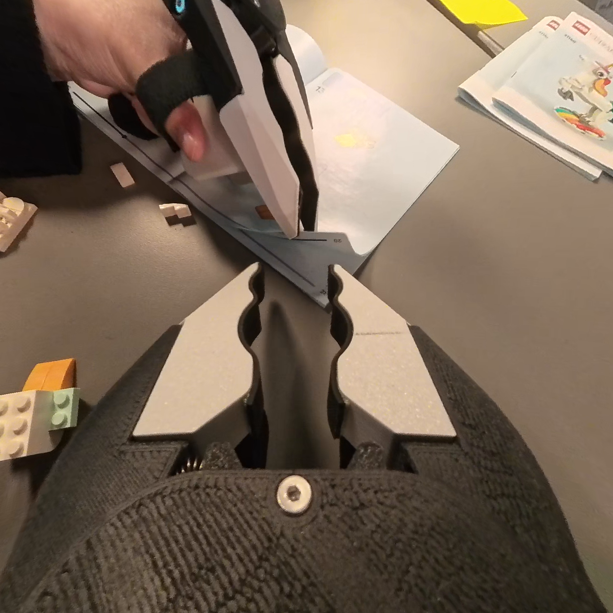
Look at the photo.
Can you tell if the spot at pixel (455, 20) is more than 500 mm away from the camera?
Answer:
No.
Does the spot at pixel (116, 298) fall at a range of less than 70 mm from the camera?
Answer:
No.
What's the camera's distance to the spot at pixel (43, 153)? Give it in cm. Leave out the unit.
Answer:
16.6
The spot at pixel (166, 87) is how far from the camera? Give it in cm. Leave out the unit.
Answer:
12.3
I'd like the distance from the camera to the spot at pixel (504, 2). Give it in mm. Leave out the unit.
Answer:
304
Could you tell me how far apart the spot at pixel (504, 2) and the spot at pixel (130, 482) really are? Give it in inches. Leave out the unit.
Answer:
19.8
